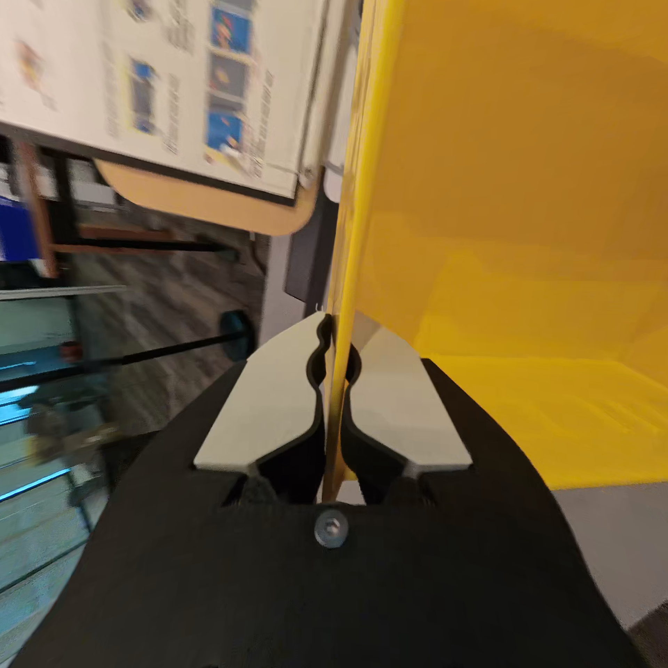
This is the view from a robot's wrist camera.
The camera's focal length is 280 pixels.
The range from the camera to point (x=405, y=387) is 8.3 cm.
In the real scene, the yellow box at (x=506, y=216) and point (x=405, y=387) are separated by 13.9 cm, point to point.
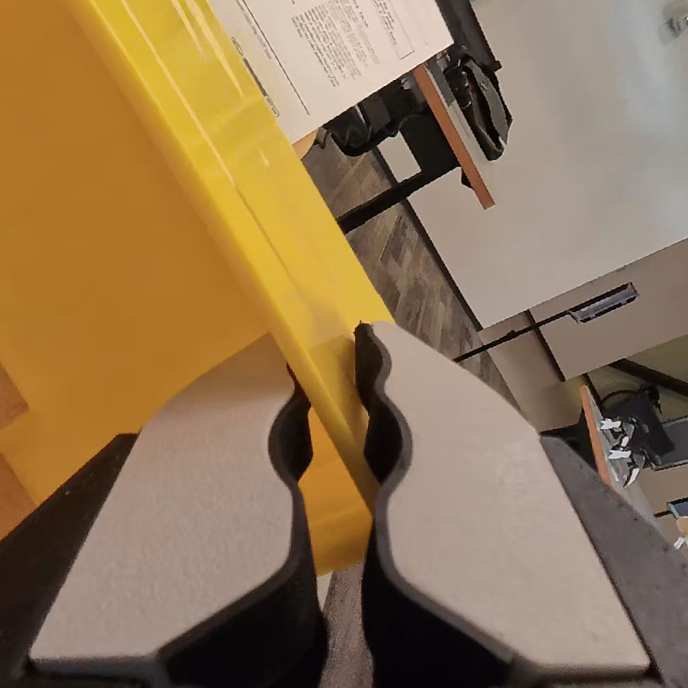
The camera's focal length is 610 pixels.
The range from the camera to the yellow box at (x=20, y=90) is 20.2 cm.
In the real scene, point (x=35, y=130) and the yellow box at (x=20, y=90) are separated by 1.2 cm, point to point.
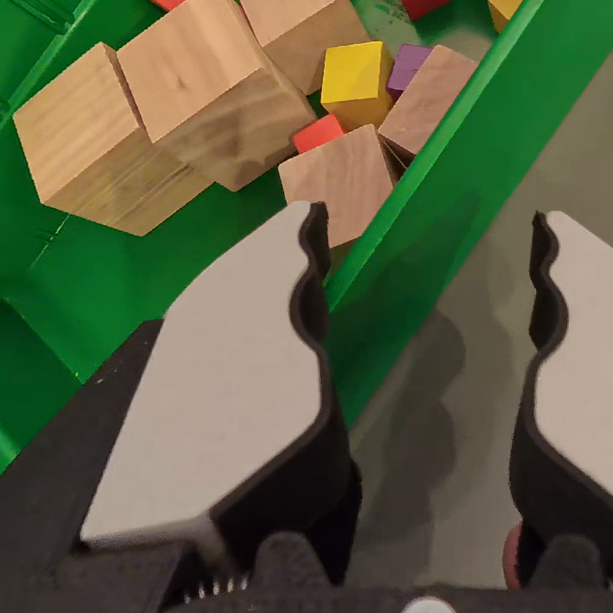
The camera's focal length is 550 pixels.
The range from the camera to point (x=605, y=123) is 18.7 cm.
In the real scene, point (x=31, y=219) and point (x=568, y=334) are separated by 27.7 cm, point to point.
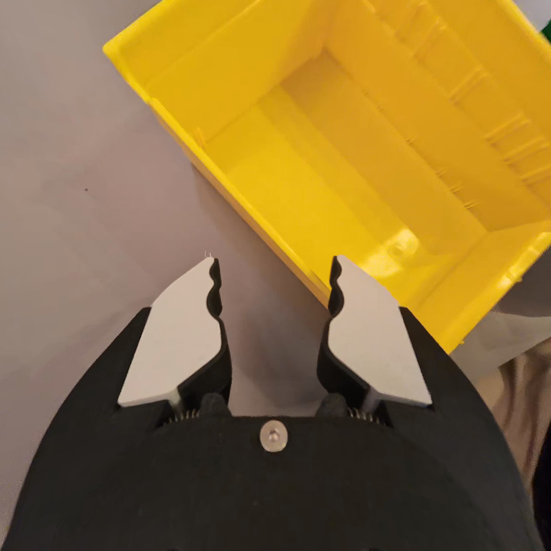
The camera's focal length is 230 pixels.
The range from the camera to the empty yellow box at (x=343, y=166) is 23.5 cm.
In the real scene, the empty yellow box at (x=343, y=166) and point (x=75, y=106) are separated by 26.6 cm, point to point.
